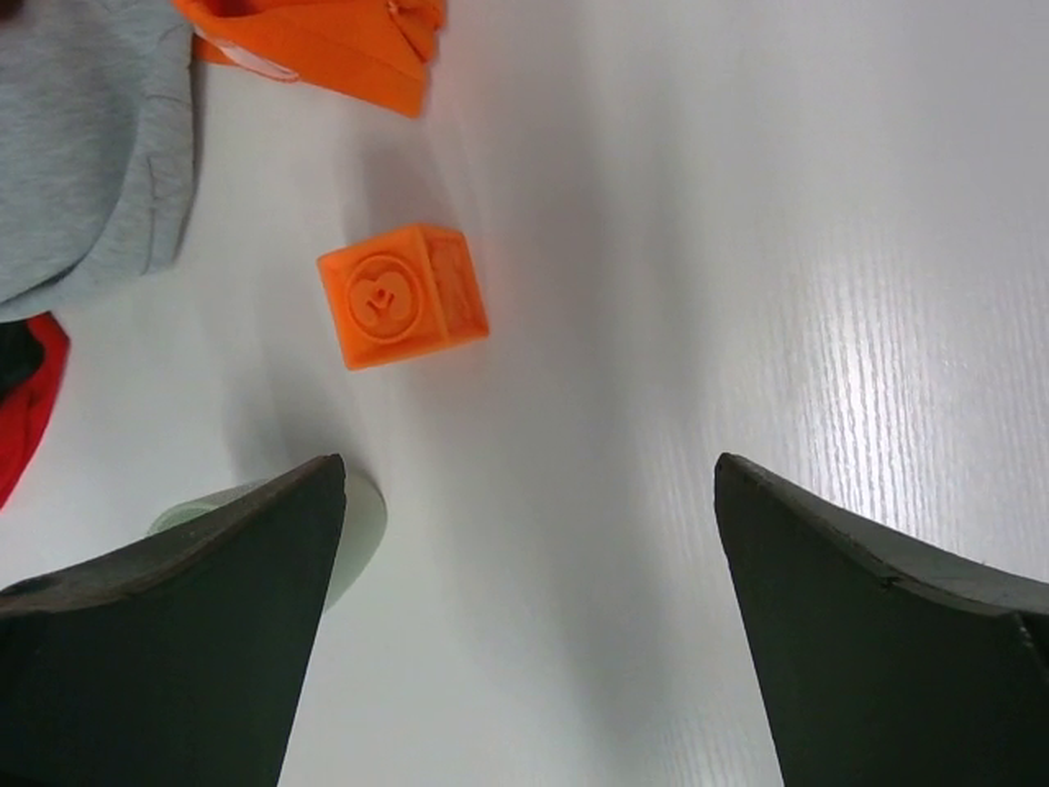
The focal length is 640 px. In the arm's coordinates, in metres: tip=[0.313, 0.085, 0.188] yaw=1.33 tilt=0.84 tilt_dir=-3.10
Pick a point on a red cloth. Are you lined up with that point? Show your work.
Red cloth: at (27, 409)
Spot straight below the gripper: (635, 400)
Gap right in the picture ~ -0.389 m
Gap up in the picture ~ -0.011 m
Picture right, in the arm's axes = (cos(yaw), sin(yaw)) = (cos(1.33), sin(1.33)) = (0.238, 0.971)
Picture up, in the arm's axes = (-sin(yaw), cos(yaw)) = (-0.971, 0.238)
Move = gap right * picture right + gap up * picture up = -0.389 * (0.238, 0.971) + (-0.011) * (-0.971, 0.238) = (-0.082, -0.380) m
Goal = tip + move = (0.313, 0.085) + (-0.082, -0.380) = (0.231, -0.295) m
Length of the move = sqrt((-0.082)**2 + (-0.380)**2) = 0.389 m
Lined up (within 0.02 m)? 0.389 >= 0.02, so no
